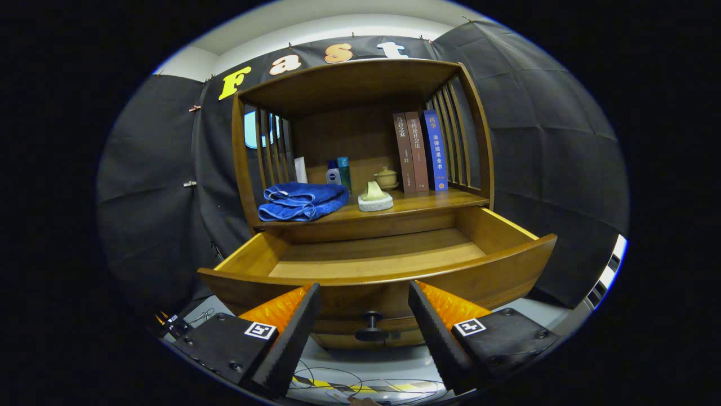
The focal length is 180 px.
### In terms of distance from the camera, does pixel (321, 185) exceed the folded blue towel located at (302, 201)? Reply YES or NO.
YES

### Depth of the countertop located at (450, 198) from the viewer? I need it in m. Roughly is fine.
0.38 metres

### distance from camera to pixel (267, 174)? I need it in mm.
459 millimetres

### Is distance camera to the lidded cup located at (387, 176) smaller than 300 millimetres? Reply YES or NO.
NO

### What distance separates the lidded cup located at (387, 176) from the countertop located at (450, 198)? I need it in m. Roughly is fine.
0.24 metres

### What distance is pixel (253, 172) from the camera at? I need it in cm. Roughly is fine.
94 centimetres

